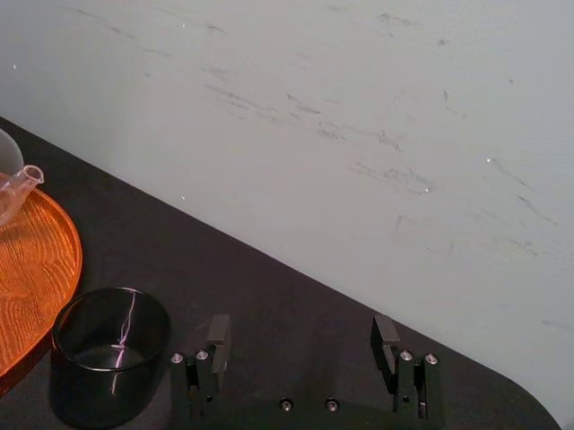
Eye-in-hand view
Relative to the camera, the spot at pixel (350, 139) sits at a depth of 369 mm.
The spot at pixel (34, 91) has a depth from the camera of 477 mm.
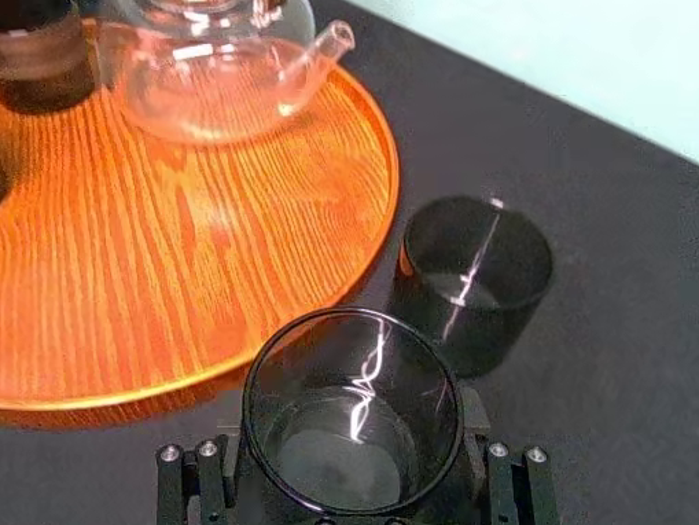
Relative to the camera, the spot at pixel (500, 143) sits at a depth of 377 mm.
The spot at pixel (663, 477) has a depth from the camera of 235 mm.
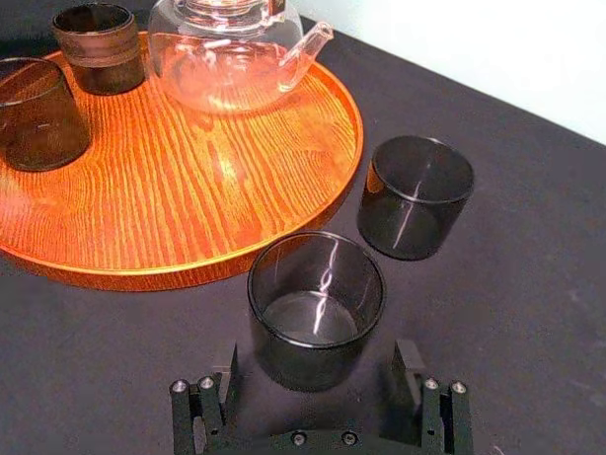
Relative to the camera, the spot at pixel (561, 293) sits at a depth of 254 mm.
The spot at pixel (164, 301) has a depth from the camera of 235 mm.
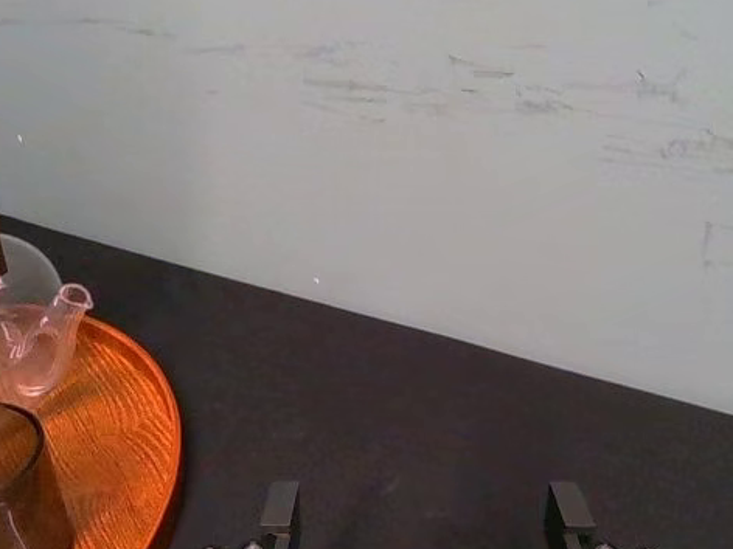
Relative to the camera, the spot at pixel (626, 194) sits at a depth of 351 mm.
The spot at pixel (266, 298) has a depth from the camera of 486 mm.
